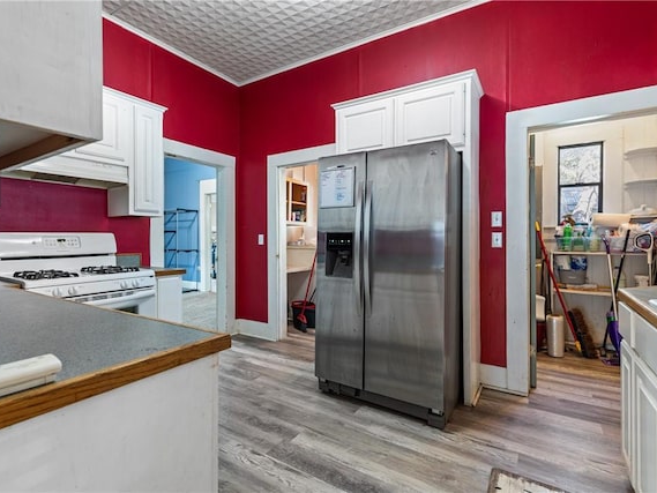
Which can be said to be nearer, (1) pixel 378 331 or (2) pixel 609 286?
(1) pixel 378 331

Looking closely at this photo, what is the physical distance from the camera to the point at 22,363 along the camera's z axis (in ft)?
1.93

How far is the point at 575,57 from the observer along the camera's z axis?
2.49 m

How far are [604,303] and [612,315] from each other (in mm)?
327

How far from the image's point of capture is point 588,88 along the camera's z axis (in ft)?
8.06

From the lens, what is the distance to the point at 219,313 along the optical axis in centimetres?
405

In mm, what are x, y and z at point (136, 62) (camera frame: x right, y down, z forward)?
(-1703, -1628, 3052)

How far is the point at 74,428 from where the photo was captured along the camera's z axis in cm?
64

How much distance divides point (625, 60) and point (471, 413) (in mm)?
2504

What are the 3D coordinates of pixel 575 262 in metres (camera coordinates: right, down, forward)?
(2.57, 0.17, 3.77)

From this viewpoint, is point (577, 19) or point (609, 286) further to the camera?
point (609, 286)

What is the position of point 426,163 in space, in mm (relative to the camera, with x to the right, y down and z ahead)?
(600, -512, 2189)

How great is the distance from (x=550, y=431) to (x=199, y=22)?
3.92 metres

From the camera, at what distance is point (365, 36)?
10.6ft

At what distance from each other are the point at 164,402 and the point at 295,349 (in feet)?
9.52

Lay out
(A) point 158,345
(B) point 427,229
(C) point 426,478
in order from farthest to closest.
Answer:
(B) point 427,229
(C) point 426,478
(A) point 158,345

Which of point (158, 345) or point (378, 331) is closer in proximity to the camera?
point (158, 345)

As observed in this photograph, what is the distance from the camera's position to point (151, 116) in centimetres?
287

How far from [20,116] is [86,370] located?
465 mm

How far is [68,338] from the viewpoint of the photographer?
2.78 feet

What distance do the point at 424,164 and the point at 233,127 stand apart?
8.75 feet

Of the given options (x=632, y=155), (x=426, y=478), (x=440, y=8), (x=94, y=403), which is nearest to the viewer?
(x=94, y=403)

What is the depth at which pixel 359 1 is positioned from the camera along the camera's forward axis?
277 cm
